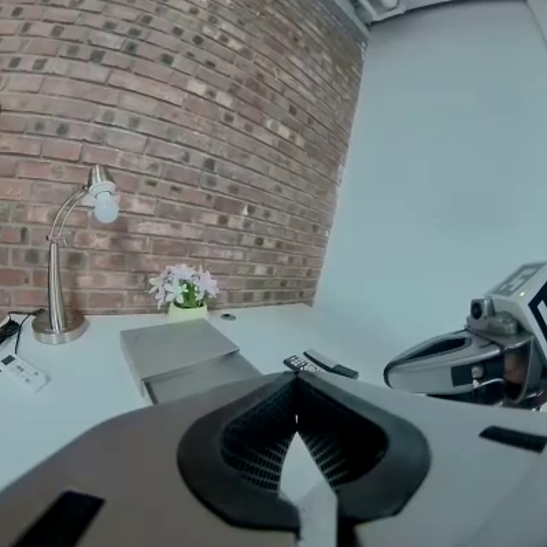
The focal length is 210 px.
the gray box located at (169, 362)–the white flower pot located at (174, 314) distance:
22cm
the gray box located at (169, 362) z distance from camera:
37cm
